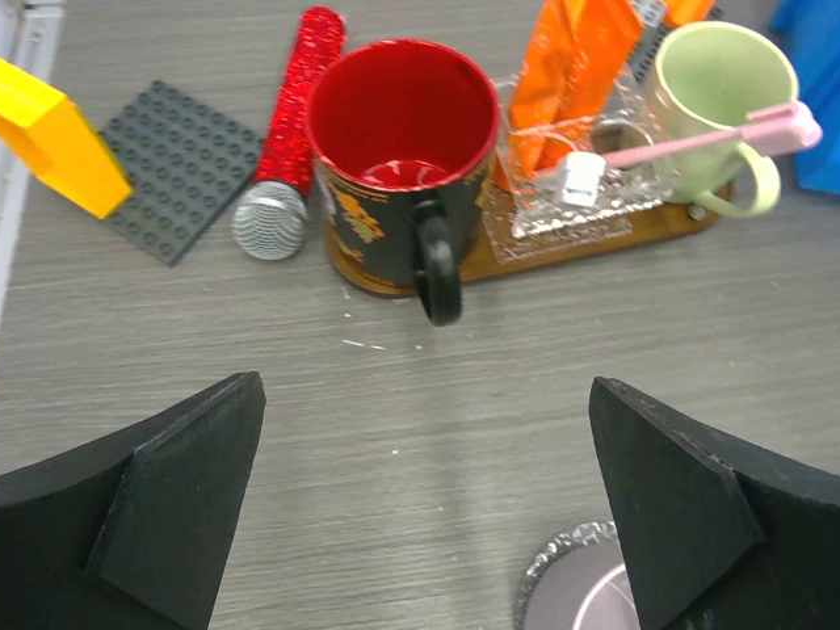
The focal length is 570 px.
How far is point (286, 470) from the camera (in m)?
0.360
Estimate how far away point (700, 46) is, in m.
0.371
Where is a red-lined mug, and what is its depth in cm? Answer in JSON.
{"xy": [404, 112], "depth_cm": 36.0}
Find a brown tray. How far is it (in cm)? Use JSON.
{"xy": [660, 223], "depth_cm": 40.6}
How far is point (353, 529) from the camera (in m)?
0.347
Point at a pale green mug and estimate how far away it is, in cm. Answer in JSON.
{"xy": [722, 75], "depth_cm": 38.4}
